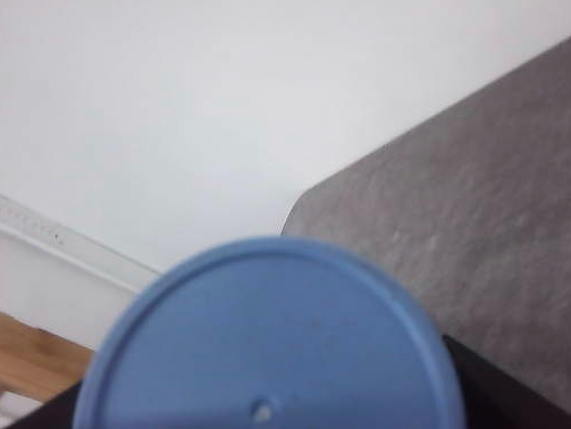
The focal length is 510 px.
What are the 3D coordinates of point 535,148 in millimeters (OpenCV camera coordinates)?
(238, -63, 489)

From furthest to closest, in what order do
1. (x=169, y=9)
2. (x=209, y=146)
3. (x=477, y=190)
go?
1. (x=209, y=146)
2. (x=169, y=9)
3. (x=477, y=190)

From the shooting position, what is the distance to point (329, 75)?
739 mm

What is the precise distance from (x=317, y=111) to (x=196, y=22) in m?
0.221

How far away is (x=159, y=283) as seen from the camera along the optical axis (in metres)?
0.092

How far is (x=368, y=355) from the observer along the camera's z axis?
0.085 metres

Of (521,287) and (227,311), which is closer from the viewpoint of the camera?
(227,311)

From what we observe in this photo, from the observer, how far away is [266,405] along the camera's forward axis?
0.271ft

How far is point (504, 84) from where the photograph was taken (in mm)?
597

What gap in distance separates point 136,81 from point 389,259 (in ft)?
1.939

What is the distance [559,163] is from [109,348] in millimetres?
457

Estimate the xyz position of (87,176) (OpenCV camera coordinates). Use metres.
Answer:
(-0.552, -0.106, 1.456)

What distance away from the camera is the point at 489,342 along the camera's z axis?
0.411m

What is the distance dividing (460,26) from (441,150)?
143 millimetres

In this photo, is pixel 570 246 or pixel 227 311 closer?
pixel 227 311

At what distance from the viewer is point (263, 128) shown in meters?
0.915

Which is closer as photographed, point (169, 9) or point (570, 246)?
point (570, 246)

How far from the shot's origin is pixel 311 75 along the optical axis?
0.754m

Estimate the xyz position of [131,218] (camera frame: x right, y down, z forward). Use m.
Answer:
(-0.478, 0.013, 1.604)

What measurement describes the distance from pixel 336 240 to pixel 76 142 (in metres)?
0.803

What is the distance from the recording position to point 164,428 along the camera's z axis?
0.272ft

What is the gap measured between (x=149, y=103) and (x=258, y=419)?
3.209 feet

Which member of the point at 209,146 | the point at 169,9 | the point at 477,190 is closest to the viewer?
the point at 477,190
